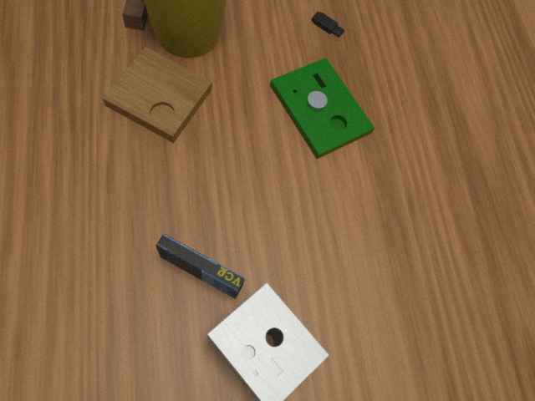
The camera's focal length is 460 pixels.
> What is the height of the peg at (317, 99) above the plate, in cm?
0.8 centimeters
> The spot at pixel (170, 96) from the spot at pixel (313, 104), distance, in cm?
16.2 centimeters
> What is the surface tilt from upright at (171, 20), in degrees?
3°
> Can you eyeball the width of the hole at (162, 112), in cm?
2.7 centimeters
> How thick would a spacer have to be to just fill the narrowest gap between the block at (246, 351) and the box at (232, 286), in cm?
1.2 centimeters
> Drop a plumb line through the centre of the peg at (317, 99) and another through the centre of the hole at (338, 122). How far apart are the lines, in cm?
3.5 centimeters
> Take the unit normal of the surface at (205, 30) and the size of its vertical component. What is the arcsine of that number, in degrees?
5°
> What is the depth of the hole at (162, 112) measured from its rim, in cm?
0.6 centimeters
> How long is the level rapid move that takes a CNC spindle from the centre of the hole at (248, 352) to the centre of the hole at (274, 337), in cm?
2.5 centimeters
